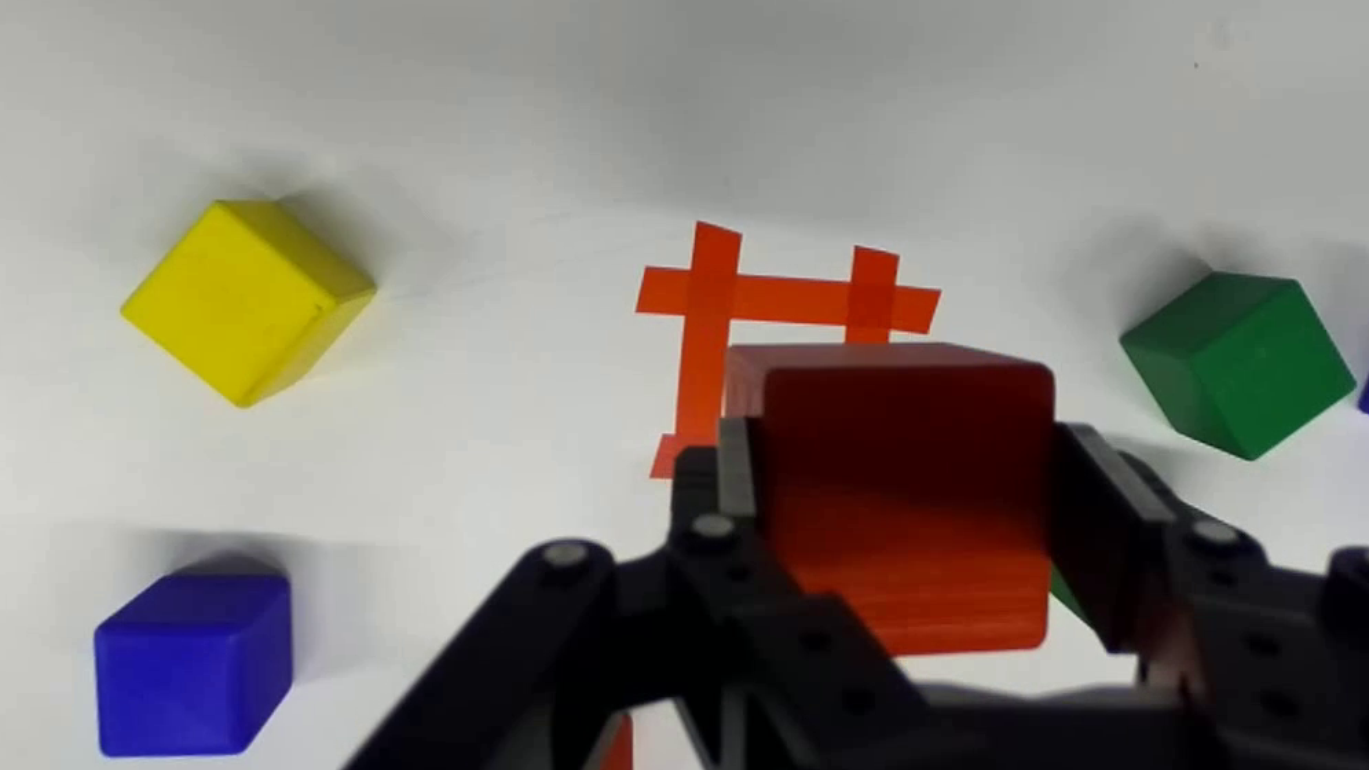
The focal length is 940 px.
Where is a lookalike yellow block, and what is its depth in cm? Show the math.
Position in the image: (252, 296)
Edge pixels: (192, 368), (306, 229)
Span in the image = √((306 − 192)² + (368 − 229)²) = 180 px
Actual span ≈ 6.1 cm
Depth = focal length × actual span ÷ span in the image = 940 × 6.1 ÷ 180 = 31.9 cm
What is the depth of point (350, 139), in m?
0.35
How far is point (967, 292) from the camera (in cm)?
37.7
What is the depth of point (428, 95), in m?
0.35
